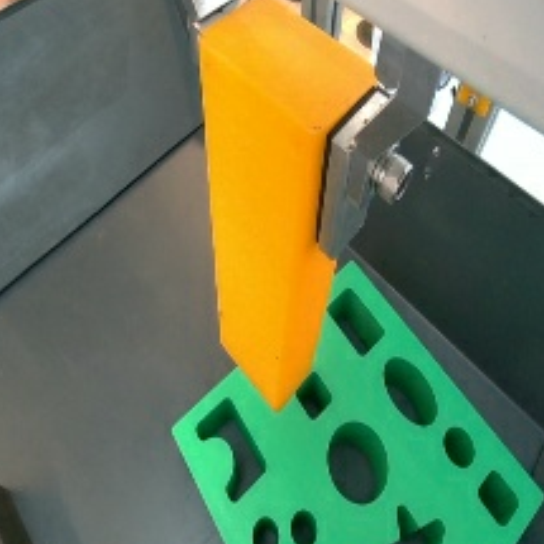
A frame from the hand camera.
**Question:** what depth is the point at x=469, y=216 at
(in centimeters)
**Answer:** 38.4 centimeters

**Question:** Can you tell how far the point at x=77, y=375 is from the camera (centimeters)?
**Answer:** 42.1 centimeters

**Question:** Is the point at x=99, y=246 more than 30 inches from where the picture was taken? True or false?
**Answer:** false

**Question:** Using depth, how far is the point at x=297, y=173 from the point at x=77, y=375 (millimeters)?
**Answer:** 387 millimeters

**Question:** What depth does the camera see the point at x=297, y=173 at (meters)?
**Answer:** 0.119 meters

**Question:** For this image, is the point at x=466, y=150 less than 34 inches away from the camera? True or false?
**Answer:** true

